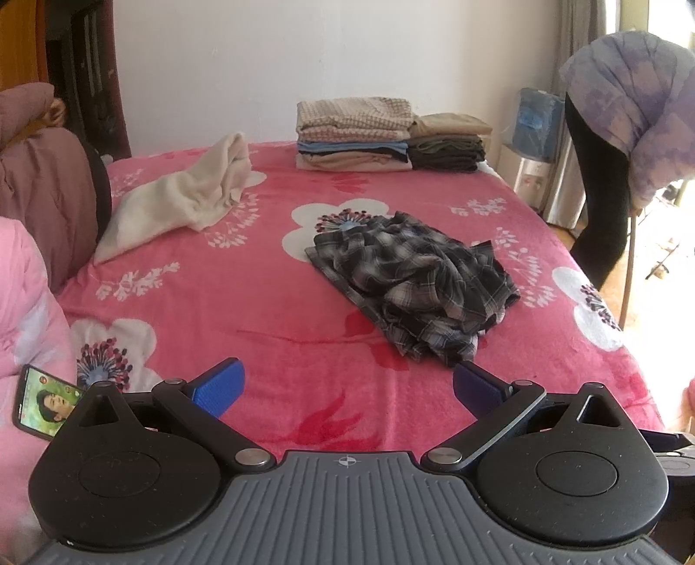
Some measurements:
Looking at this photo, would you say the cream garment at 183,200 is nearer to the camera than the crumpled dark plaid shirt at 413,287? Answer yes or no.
no

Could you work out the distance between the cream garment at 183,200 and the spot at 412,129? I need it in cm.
68.4 centimetres

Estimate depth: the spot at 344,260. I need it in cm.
54.3 centimetres

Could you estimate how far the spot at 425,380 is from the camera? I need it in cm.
42.1 centimetres

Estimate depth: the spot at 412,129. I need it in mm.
906 millimetres

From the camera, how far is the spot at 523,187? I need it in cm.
218.6 centimetres

